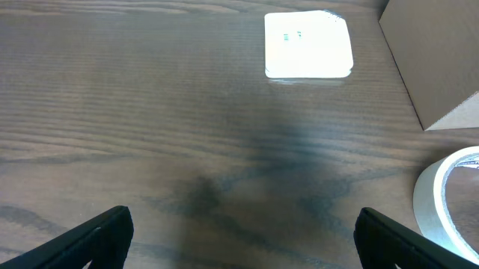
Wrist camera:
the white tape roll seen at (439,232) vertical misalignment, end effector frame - down 1.9 inches
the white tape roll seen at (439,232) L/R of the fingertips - right
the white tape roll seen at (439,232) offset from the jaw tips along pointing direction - 1.5 inches
